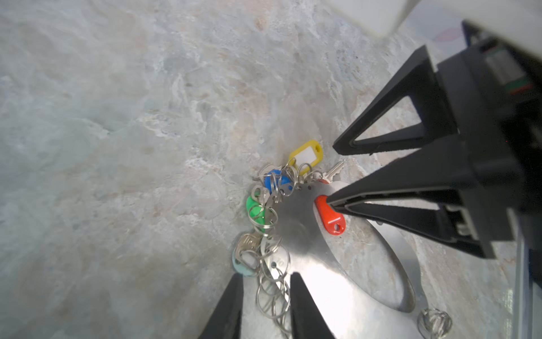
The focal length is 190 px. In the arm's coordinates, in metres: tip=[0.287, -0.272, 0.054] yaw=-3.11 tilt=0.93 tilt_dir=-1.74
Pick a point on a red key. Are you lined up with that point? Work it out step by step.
Red key: at (334, 221)
Where the gripper would land if lowered straight down: (247, 279)
Gap right in the image ≈ 0.075 m
Gap up in the image ≈ 0.041 m
Image right, in the arm's axes = (cos(yaw), sin(yaw)) = (cos(-3.11), sin(-3.11)) = (-1.000, -0.032)
Image up, in the arm's axes = (-sin(yaw), cos(yaw)) = (0.032, -1.000)
Move = gap right * image right + gap up * image up = 0.075 * (-1.000, -0.032) + 0.041 * (0.032, -1.000) = (-0.074, -0.043) m
New position = tip + move = (0.287, -0.272) + (-0.074, -0.043) = (0.213, -0.315) m
Length of the move = sqrt((-0.074)^2 + (-0.043)^2) = 0.086 m
Lined up (within 0.02 m)? 0.086 >= 0.02, so no
